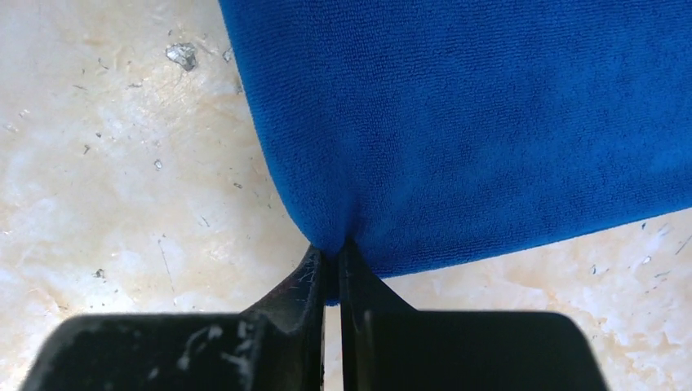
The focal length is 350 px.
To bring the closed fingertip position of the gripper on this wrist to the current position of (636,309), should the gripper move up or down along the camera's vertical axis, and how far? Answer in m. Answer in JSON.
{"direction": "down", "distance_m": 0.048}

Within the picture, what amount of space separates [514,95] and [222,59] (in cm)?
10.6

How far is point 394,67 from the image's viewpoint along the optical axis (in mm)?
120

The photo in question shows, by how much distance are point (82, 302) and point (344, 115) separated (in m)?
0.128

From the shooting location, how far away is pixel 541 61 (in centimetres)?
12.9

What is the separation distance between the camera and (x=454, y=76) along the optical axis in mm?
125

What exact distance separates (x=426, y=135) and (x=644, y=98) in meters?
0.093

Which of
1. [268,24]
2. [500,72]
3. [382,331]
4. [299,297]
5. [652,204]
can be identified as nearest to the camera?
[382,331]

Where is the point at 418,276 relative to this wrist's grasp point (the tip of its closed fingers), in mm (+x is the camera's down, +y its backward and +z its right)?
(17, -21, 39)

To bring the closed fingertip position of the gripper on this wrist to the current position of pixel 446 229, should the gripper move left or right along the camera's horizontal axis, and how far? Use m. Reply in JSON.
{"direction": "right", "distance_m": 0.045}

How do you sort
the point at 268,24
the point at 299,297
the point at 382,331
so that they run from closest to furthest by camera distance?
the point at 382,331
the point at 299,297
the point at 268,24

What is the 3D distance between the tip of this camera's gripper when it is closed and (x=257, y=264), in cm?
3.5

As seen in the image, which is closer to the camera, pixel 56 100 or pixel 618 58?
pixel 56 100

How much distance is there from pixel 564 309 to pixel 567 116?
0.122 metres

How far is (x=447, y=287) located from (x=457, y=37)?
0.377 feet

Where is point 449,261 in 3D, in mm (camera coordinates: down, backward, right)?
(27, -150, 44)

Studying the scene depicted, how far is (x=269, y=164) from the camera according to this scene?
0.404 ft

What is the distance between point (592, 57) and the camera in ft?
0.432

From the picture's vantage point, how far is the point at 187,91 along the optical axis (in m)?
0.119

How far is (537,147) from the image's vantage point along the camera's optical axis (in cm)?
14.0

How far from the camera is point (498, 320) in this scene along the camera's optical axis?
33 mm

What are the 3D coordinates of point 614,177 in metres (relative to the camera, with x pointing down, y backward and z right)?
(-0.009, -0.150, 0.116)

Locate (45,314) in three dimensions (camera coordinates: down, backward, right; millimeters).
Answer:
(47, -139, -120)

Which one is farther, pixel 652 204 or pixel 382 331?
pixel 652 204

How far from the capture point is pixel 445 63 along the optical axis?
0.123 m

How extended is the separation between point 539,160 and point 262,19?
0.384ft

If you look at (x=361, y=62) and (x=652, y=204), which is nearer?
(x=361, y=62)
